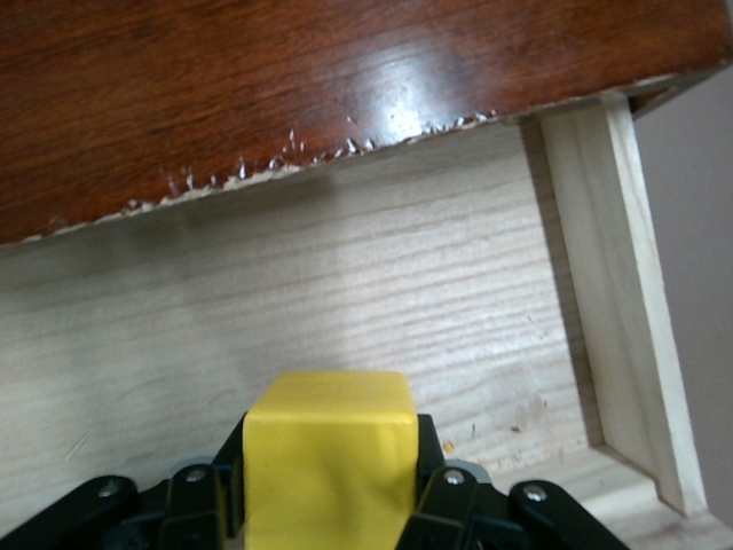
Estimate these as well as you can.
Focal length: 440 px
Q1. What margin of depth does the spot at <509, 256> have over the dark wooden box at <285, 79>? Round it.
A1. Just about 9 cm.

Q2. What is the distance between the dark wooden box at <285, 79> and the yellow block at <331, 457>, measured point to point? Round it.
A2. 11 cm or so.

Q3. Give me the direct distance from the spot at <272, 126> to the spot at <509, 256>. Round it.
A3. Approximately 14 cm.

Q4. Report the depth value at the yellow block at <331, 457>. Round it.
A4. Close to 12 cm.

